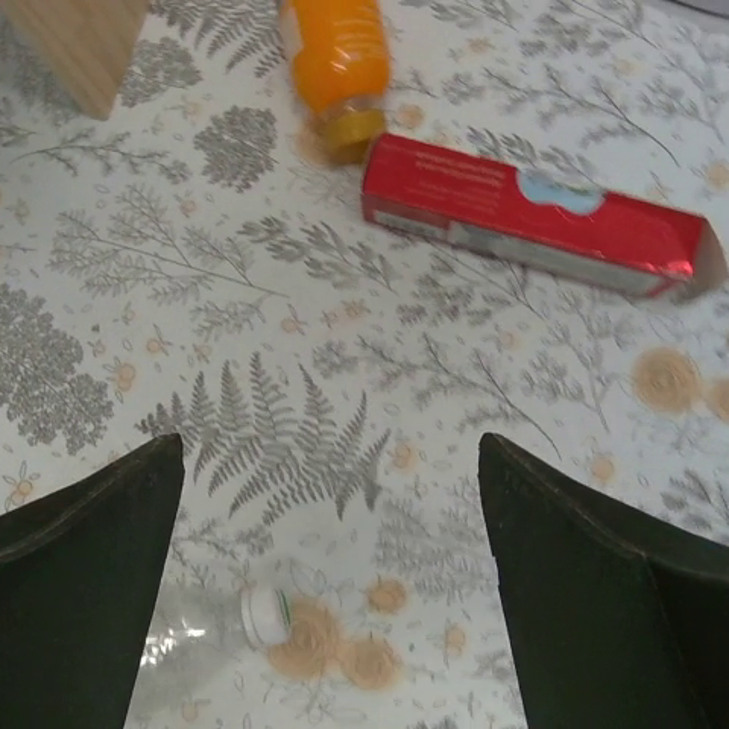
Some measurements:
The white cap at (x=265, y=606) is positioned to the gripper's left.
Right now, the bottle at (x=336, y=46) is 28.6 cm from the gripper tips.
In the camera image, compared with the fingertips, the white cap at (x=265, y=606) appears lower.
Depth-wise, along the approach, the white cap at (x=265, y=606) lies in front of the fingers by 2.3 cm.
